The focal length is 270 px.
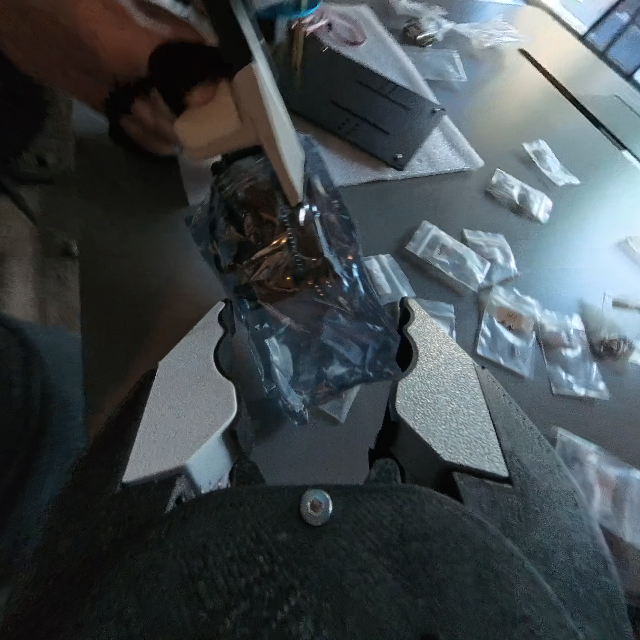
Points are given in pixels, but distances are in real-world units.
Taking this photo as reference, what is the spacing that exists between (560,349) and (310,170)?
215 mm

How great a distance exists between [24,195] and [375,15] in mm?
1687

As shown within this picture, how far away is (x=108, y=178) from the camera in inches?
7.66

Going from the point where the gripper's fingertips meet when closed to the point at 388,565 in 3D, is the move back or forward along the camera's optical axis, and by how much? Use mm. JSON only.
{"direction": "back", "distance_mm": 110}

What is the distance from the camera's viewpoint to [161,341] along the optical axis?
0.156m

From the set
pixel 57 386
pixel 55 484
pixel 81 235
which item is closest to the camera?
pixel 81 235

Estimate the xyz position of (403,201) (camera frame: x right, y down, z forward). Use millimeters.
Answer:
(73, -104, 235)

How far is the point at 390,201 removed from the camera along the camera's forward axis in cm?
23.3

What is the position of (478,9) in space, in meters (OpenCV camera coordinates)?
(0.266, -0.521, 0.450)

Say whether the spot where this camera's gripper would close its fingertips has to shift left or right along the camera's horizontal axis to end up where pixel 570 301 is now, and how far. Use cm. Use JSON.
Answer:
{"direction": "right", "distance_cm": 20.6}

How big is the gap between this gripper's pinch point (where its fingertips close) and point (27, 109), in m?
1.437

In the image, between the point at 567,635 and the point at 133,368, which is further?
the point at 133,368

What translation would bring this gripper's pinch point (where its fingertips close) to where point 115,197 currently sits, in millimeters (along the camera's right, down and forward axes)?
(-143, -74, 36)

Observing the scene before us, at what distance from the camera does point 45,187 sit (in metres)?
1.258

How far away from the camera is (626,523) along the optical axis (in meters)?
0.152

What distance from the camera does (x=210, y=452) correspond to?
0.064 meters

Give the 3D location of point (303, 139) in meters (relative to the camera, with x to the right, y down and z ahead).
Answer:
(-0.010, -0.103, 0.153)

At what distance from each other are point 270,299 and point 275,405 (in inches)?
2.38

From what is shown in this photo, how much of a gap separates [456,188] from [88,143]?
310 mm

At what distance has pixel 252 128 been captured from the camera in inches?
5.43

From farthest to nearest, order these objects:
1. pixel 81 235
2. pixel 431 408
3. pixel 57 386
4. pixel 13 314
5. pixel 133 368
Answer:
pixel 13 314, pixel 57 386, pixel 81 235, pixel 133 368, pixel 431 408

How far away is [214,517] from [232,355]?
0.116 meters

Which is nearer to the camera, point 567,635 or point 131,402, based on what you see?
point 567,635

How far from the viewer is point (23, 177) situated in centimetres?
113.9

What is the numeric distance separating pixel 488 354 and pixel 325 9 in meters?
0.464

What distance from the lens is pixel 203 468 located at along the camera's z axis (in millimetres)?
63

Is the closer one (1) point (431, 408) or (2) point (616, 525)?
(1) point (431, 408)
